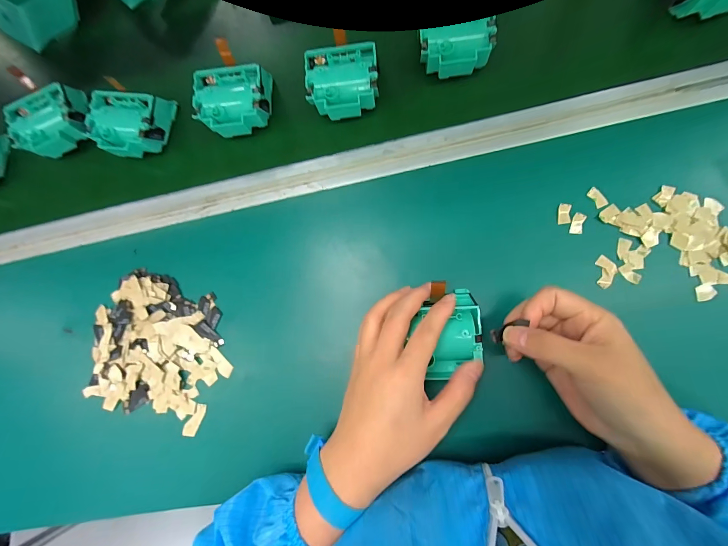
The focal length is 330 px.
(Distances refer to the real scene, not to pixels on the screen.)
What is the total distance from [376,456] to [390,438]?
17 mm

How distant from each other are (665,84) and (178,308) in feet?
1.80

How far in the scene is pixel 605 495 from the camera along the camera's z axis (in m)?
0.21

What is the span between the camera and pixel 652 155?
1.042 ft

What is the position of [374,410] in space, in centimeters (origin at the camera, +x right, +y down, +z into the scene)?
(0.8, 10.3, 24.8)

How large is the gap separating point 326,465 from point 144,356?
0.762 ft

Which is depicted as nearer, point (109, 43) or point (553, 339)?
point (553, 339)

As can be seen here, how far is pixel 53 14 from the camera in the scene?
0.41 m

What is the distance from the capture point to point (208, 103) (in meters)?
0.35

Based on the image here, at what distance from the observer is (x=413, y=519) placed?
23.2 cm

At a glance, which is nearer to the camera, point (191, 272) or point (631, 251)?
point (631, 251)

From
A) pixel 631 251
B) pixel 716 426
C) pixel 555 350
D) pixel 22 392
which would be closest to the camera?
pixel 555 350

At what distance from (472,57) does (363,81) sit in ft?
0.35

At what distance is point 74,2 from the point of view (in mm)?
421

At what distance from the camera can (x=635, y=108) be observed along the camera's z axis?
12.87 inches

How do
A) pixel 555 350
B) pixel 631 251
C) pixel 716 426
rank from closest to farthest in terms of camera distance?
pixel 555 350 < pixel 716 426 < pixel 631 251

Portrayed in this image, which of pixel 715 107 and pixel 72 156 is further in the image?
pixel 72 156

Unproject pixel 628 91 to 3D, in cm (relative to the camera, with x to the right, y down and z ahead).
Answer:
(26.7, -18.3, 33.4)

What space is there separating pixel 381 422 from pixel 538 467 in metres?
0.11

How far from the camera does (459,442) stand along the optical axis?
13.24 inches

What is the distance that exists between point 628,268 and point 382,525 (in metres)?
0.31

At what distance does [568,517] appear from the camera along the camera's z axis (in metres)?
0.20

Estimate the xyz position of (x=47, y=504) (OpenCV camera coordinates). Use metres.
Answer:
(-0.620, 0.454, 0.647)
